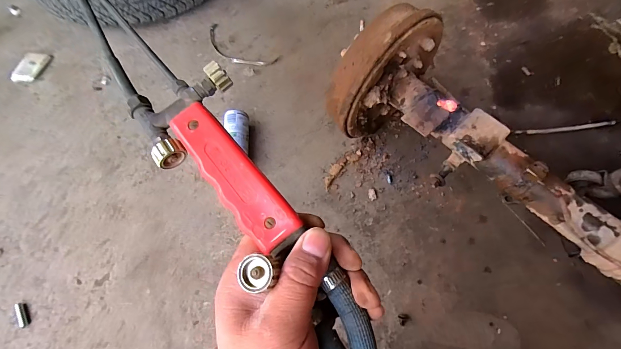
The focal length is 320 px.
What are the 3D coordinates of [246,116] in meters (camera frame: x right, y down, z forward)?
(-0.161, -0.144, 0.797)

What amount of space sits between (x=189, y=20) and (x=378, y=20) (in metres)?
0.66

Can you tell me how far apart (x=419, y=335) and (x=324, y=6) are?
978 millimetres

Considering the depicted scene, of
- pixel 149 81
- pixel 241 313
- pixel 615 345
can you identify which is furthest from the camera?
pixel 149 81

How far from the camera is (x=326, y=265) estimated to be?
0.19m

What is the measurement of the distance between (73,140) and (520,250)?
3.622 ft

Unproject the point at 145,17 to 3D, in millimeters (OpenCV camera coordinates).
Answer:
(-472, -451, 914)

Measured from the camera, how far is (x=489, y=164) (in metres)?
0.62

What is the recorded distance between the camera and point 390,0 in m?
1.06

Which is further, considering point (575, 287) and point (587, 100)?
point (587, 100)

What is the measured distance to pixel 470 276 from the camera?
692mm

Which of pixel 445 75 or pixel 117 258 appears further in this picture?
pixel 445 75

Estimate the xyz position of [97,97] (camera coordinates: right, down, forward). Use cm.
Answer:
(-57.6, -20.7, 86.1)

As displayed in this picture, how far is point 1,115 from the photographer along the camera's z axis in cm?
81.7

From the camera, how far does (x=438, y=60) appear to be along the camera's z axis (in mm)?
965

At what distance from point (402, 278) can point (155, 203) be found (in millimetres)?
583

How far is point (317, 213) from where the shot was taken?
74.1cm

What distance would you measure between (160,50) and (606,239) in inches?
44.28

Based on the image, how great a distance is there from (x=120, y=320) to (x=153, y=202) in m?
0.25

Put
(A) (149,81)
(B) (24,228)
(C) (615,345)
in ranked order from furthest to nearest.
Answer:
(A) (149,81) > (B) (24,228) > (C) (615,345)

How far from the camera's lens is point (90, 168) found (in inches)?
30.45

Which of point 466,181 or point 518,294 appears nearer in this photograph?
point 518,294

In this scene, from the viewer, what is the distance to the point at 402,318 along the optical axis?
2.120ft
